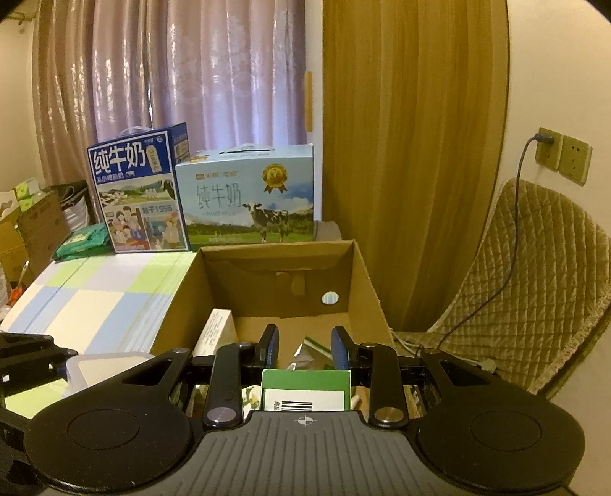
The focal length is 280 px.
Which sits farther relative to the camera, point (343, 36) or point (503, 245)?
point (503, 245)

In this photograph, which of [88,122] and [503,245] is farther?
[88,122]

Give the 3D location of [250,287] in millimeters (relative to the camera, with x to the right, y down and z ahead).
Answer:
(-76, 33, 402)

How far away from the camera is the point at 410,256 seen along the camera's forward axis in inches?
31.10

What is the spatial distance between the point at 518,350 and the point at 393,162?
526mm

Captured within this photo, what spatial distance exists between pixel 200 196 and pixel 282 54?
3.358 feet

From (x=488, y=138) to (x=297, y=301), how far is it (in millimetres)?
655

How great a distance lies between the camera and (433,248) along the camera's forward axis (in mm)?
778

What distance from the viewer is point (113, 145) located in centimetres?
46.0

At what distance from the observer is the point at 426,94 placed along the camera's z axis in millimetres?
540

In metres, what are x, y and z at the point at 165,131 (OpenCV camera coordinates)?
(-0.264, -0.254, 0.458)

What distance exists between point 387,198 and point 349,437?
27.48 inches

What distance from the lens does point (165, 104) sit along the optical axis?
1209 millimetres

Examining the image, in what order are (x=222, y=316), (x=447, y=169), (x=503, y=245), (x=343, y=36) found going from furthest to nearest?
1. (x=447, y=169)
2. (x=503, y=245)
3. (x=343, y=36)
4. (x=222, y=316)

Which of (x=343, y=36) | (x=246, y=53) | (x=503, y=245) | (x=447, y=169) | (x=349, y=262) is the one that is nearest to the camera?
(x=349, y=262)

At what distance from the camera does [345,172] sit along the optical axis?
0.65 meters

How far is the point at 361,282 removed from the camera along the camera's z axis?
0.34m

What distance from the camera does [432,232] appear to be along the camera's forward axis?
74.8 cm

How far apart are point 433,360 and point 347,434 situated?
4.3 cm

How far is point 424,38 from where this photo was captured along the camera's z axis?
1.507 feet

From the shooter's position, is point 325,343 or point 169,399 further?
point 325,343

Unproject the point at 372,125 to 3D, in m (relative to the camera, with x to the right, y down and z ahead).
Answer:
(0.156, -0.317, 0.587)

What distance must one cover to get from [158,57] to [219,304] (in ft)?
4.70
